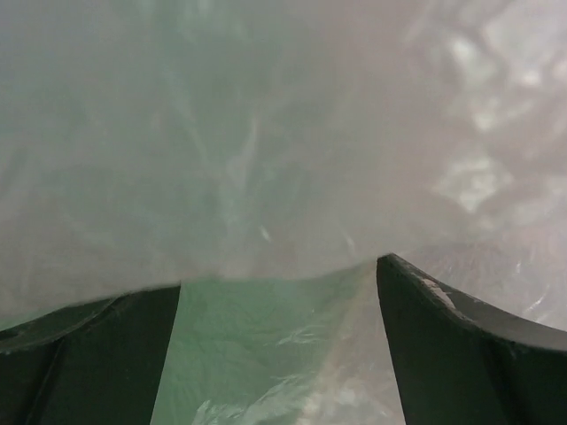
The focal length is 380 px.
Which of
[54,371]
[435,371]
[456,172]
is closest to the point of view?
[54,371]

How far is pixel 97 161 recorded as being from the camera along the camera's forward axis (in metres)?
0.127

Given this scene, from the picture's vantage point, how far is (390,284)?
12.9 cm

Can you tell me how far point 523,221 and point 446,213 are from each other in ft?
0.097

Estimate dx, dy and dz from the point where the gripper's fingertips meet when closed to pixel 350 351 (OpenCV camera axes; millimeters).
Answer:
(29, 36, 1)

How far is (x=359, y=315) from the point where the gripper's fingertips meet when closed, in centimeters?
4.0

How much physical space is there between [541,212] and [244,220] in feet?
0.365

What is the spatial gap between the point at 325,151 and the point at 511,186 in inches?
2.82

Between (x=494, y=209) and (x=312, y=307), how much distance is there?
0.079m

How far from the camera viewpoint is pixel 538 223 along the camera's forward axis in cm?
14.4

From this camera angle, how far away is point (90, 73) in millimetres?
121

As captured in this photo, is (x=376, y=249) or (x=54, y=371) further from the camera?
(x=376, y=249)

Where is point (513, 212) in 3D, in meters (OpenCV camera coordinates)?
(0.086, 0.000, 0.143)

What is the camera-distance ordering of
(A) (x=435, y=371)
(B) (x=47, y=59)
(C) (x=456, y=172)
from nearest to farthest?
(A) (x=435, y=371) → (B) (x=47, y=59) → (C) (x=456, y=172)

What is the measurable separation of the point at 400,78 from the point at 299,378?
117 millimetres

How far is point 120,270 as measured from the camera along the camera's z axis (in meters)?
0.138

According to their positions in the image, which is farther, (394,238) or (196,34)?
(394,238)

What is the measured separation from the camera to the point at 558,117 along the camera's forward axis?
14.0 centimetres

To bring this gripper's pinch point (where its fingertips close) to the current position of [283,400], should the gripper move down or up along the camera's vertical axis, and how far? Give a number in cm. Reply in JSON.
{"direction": "down", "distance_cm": 5.4}

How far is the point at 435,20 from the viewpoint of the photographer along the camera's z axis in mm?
128

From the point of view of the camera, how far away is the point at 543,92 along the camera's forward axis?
0.138 m

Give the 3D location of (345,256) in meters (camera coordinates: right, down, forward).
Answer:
(0.023, 0.016, 0.142)

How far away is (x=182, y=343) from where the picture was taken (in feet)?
0.469

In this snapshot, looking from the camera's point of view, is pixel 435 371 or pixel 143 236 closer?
pixel 435 371

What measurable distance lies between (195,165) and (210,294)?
5.1 centimetres

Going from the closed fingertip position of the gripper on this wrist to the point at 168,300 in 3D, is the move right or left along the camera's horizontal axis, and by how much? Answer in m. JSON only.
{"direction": "left", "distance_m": 0.037}

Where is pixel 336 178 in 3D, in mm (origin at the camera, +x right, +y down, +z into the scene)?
(19, -12, 137)
